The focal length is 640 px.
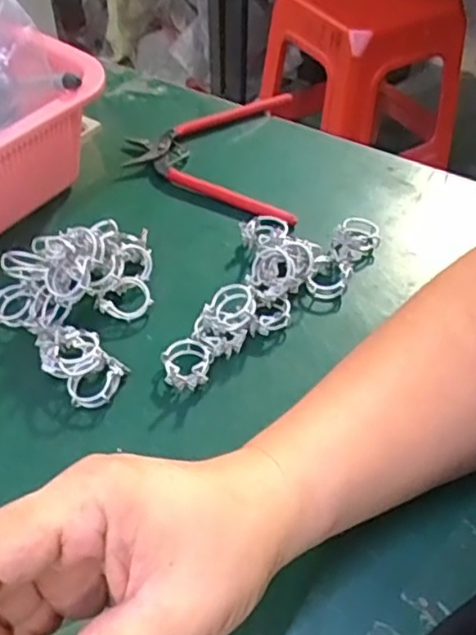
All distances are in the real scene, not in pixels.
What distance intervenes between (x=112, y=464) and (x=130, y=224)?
26.2 cm

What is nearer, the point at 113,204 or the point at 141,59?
the point at 113,204

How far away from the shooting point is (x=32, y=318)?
0.36 meters

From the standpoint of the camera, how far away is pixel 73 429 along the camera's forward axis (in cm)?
32.6

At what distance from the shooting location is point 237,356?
0.35 meters

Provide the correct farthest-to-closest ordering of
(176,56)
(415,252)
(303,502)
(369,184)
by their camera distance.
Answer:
(176,56) → (369,184) → (415,252) → (303,502)

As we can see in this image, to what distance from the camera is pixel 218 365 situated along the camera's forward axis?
13.84 inches

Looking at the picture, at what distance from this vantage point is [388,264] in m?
0.40

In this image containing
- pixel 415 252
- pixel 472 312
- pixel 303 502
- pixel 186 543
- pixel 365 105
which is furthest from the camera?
pixel 365 105

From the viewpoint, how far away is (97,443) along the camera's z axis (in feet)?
1.05

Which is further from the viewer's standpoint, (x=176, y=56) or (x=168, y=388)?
(x=176, y=56)

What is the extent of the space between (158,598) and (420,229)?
0.31 meters

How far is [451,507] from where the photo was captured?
297 mm

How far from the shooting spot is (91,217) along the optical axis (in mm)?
439

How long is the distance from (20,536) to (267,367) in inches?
7.63

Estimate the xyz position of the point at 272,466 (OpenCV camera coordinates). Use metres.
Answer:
(0.012, 0.053, 0.227)

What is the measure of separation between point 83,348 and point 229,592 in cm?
18.4

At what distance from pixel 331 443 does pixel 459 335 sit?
0.257ft

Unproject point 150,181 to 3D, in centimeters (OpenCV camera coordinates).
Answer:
(-6.2, -9.6, 45.9)

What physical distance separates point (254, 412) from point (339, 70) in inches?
41.76

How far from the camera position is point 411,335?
27.7 cm

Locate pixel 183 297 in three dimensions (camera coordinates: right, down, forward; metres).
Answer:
(-0.033, -0.012, 0.387)

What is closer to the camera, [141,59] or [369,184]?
[369,184]
